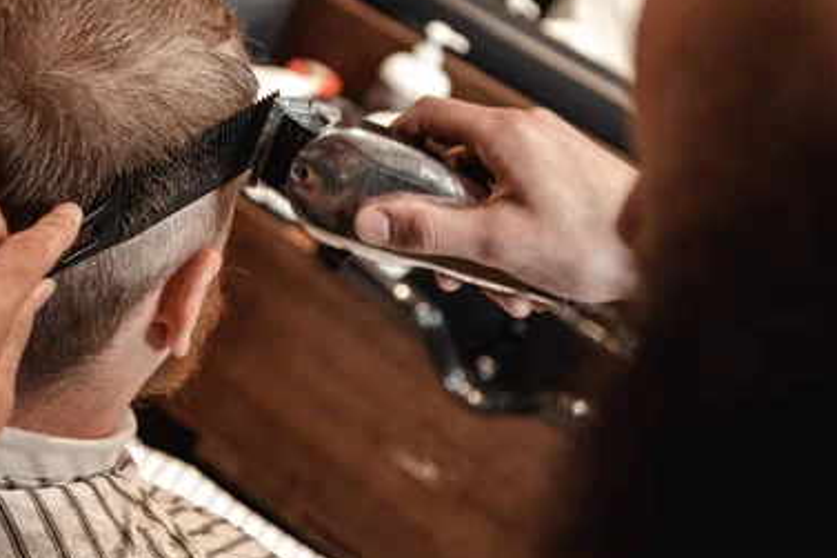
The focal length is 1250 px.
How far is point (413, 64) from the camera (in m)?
2.248
